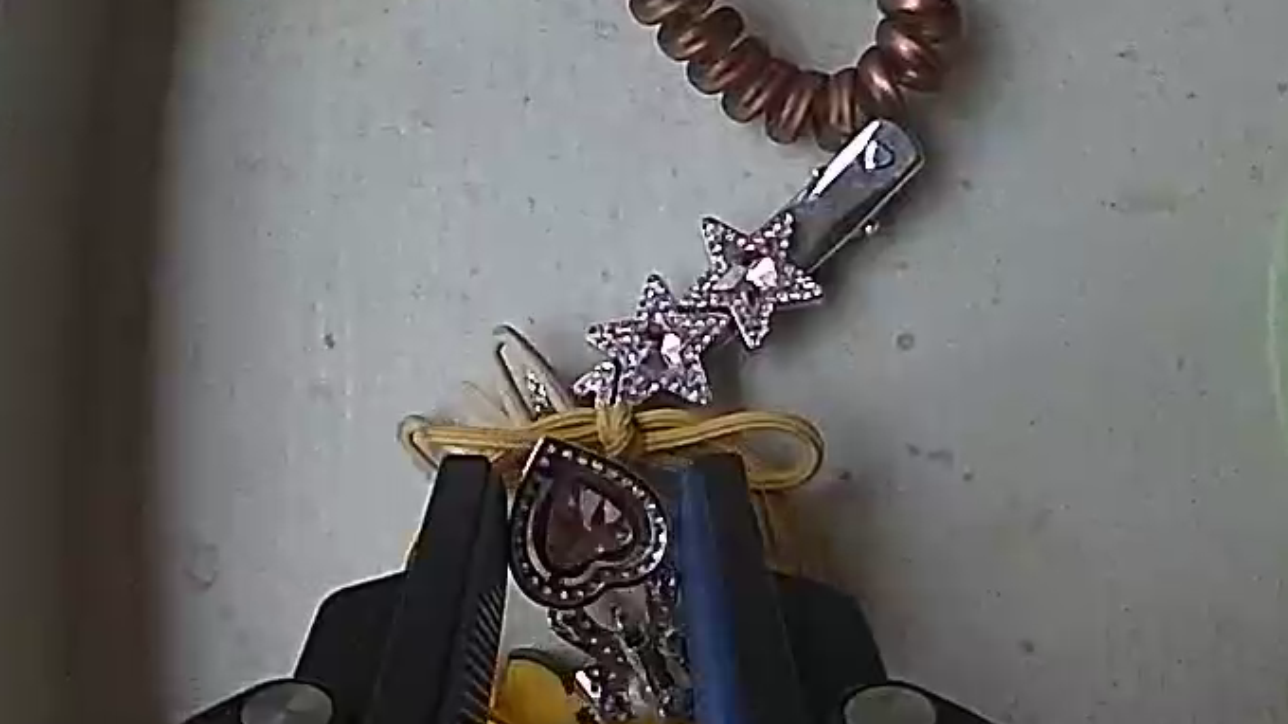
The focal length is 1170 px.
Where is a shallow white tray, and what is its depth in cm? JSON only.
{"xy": [315, 105], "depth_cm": 16.3}
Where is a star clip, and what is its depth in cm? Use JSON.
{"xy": [661, 345], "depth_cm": 13.7}
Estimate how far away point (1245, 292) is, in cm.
14.3
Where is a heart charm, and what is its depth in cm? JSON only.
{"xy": [588, 524], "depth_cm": 12.6}
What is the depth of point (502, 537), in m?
0.11
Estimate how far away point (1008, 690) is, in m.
0.13
